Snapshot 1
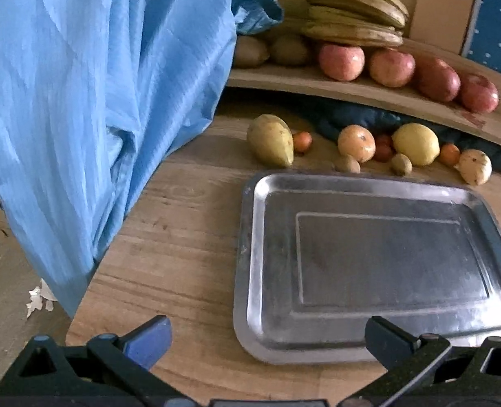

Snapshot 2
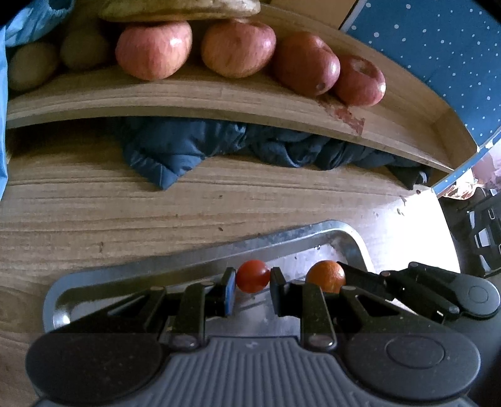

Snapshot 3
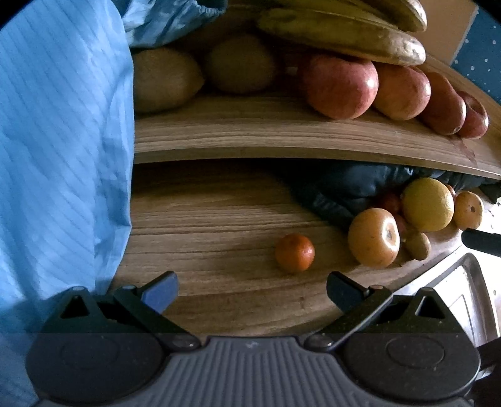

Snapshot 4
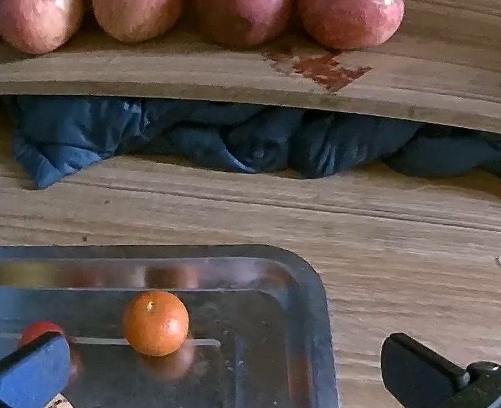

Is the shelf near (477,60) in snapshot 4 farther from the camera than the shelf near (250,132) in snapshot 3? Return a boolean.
True
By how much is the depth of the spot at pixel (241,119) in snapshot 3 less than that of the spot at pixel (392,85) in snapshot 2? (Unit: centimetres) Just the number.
6.0
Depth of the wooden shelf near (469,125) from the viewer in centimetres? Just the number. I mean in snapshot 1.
32.0
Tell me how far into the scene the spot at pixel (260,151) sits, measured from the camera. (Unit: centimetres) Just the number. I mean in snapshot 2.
20.6
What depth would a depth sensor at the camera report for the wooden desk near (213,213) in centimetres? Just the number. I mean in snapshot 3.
19.1
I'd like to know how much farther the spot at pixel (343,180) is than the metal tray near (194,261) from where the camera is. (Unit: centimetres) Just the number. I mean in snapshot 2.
9.6
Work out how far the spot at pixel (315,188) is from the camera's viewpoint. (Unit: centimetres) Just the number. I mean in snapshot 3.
18.7
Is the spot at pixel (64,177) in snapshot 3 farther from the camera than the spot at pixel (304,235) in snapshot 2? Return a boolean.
False
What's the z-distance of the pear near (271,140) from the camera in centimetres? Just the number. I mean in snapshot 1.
32.5
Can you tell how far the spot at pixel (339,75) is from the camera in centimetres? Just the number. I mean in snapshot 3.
12.2
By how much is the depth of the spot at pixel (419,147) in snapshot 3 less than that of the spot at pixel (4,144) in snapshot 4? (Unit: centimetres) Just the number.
18.7
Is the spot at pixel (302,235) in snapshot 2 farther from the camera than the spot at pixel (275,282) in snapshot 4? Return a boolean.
False
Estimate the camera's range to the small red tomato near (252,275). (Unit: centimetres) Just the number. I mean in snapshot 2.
13.0
